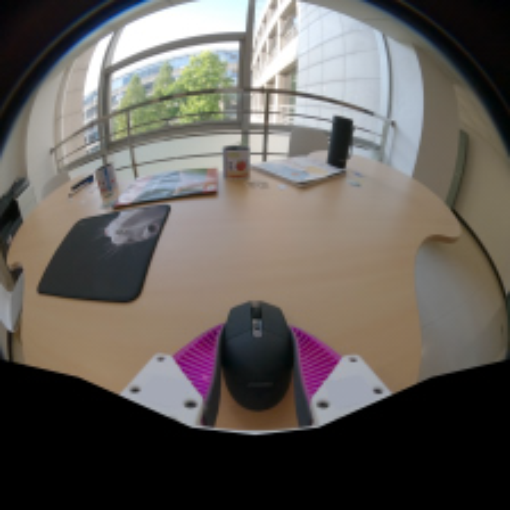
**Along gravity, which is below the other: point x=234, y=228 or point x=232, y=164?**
point x=234, y=228

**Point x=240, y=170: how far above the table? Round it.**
approx. 3cm

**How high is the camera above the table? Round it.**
approx. 20cm

